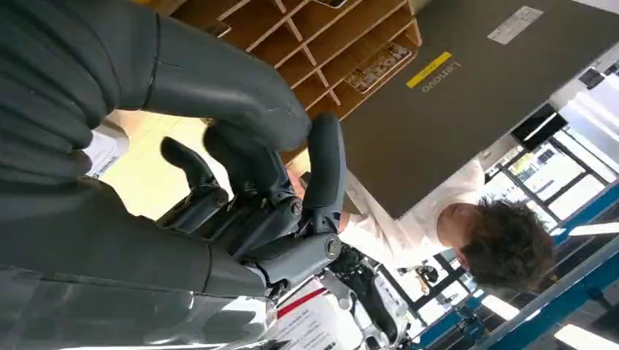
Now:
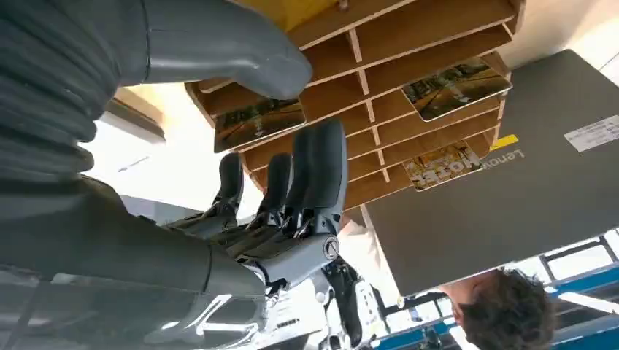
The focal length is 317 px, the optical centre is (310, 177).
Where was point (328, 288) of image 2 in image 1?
[349, 292]
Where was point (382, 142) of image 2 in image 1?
[317, 60]
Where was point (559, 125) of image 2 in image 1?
[481, 30]
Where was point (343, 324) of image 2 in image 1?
[375, 323]
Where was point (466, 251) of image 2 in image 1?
[438, 159]
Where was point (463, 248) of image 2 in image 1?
[434, 157]
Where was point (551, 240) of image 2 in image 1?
[506, 121]
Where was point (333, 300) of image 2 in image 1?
[356, 302]
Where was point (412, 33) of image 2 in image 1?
out of view
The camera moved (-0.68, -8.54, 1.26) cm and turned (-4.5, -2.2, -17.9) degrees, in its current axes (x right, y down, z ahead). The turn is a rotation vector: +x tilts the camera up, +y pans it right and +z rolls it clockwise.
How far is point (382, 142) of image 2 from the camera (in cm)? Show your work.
Match in image 1: (317, 60)
Lens distortion: small
With the camera's turn undone = (317, 60) rotated by (4.5, 2.2, 17.9) degrees = (370, 41)
Disparity in y = 41 − 142 = -101 px
Pixels from centre = 41 − 177 = -136 px
Depth = (focal length × move down − pixels from centre × move ahead) / disparity = (317 × (-8.54) − (-136) × 1.26) / (-101) = (-2707.18 − (-171.36)) / (-101) = -2535.82 / (-101) = 25.1 cm
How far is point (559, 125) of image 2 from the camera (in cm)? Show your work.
Match in image 1: (481, 30)
Lens distortion: small
With the camera's turn undone = (481, 30) rotated by (4.5, 2.2, 17.9) degrees = (547, 61)
Disparity in y = 61 − 125 = -64 px
Pixels from centre = 61 − 177 = -116 px
Depth = (focal length × move down − pixels from centre × move ahead) / disparity = (317 × (-8.54) − (-116) × 1.26) / (-64) = (-2707.18 − (-146.16)) / (-64) = -2561.02 / (-64) = 40.0 cm
